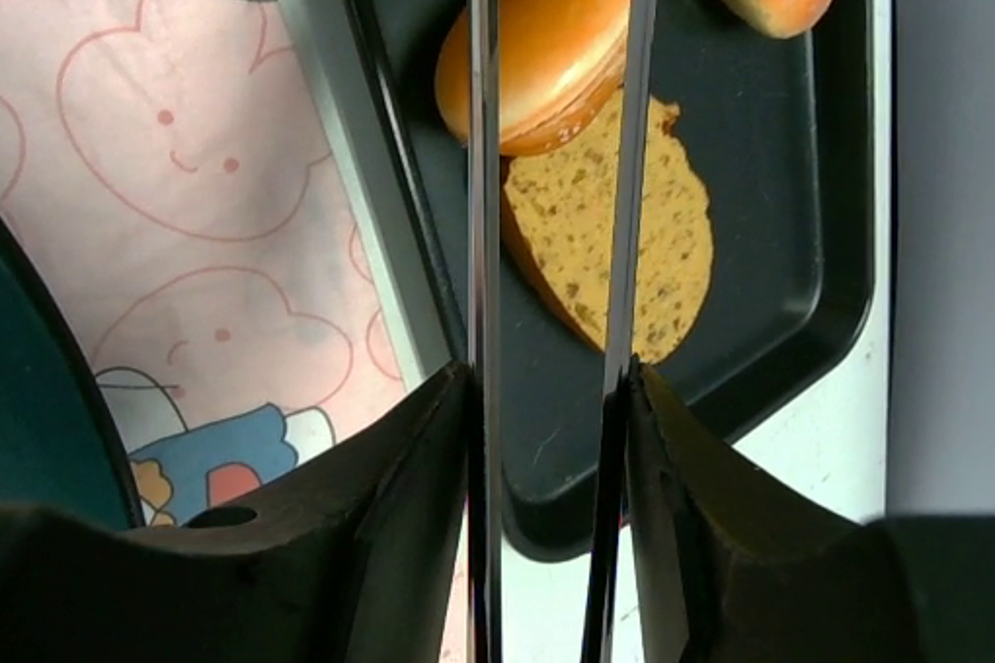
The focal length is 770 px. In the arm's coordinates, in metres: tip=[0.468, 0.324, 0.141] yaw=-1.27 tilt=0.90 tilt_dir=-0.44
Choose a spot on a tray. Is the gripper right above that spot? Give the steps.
Tray: at (777, 129)
Going straight down, the gripper lands at: (314, 265)
Gap right in the image ≈ 0.223 m
Gap up in the image ≈ 0.034 m
Image right, in the arm's axes = (cos(yaw), sin(yaw)) = (cos(-1.27), sin(-1.27)) = (0.296, -0.955)
Image up, in the arm's axes = (-sin(yaw), cos(yaw)) = (0.955, 0.296)
Move = gap right * image right + gap up * image up = 0.223 * (0.296, -0.955) + 0.034 * (0.955, 0.296) = (0.098, -0.203) m
Target = tip + move = (0.468, 0.324) + (0.098, -0.203) = (0.566, 0.121) m
Length of the move = sqrt(0.098^2 + (-0.203)^2) = 0.225 m
Lined up (within 0.02 m)? 0.225 >= 0.02, so no
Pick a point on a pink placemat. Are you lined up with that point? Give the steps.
Pink placemat: at (139, 133)
Going straight down, the gripper lands at: (314, 265)
Gap right in the image ≈ -0.045 m
Gap up in the image ≈ 0.042 m
Image right, in the arm's axes = (cos(yaw), sin(yaw)) = (cos(-1.27), sin(-1.27)) = (0.296, -0.955)
Image up, in the arm's axes = (-sin(yaw), cos(yaw)) = (0.955, 0.296)
Move = gap right * image right + gap up * image up = -0.045 * (0.296, -0.955) + 0.042 * (0.955, 0.296) = (0.027, 0.055) m
Target = tip + move = (0.468, 0.324) + (0.027, 0.055) = (0.495, 0.379) m
Length of the move = sqrt(0.027^2 + 0.055^2) = 0.061 m
Lined up (within 0.02 m)? 0.061 >= 0.02, so no
